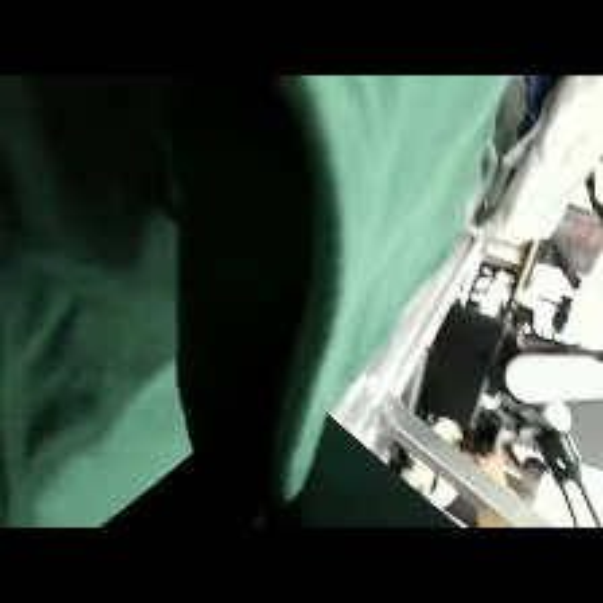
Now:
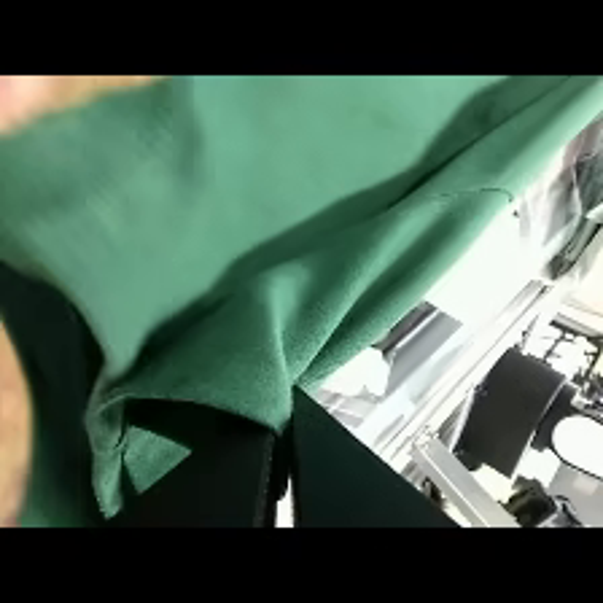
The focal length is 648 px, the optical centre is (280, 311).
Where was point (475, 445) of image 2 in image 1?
[434, 403]
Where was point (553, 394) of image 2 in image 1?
[498, 343]
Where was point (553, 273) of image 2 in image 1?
[477, 221]
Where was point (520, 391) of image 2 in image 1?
[469, 344]
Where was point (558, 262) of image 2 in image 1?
[480, 210]
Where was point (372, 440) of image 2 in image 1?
[344, 421]
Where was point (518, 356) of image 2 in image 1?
[460, 311]
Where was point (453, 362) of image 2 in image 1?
[404, 327]
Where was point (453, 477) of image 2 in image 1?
[424, 441]
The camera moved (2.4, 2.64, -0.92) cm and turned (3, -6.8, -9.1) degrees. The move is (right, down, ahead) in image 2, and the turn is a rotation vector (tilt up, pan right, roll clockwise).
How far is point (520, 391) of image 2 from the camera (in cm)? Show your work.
Match in image 1: (469, 344)
Lens distortion: small
With the camera's turn undone = (469, 344) rotated by (-3, 6.8, 9.1) degrees = (546, 417)
Parallax in x = 546 - 520 = 26 px
Pixels from centre = 546 - 280 = 266 px
Depth = (focal length × move right - pixels from centre × move ahead) / parallax = (648 × 2.4 - 266 × (-0.92)) / 26 = (1555.2 - (-244.72)) / 26 = 1799.92 / 26 = 69.2 cm
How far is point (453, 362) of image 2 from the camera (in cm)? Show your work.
Match in image 1: (404, 327)
Lens distortion: small
With the camera's turn undone = (404, 327) rotated by (-3, 6.8, 9.1) degrees = (479, 388)
Parallax in x = 479 - 453 = 26 px
Pixels from centre = 479 - 280 = 199 px
Depth = (focal length × move right - pixels from centre × move ahead) / parallax = (648 × 2.4 - 199 × (-0.92)) / 26 = (1555.2 - (-183.08)) / 26 = 1738.28 / 26 = 66.9 cm
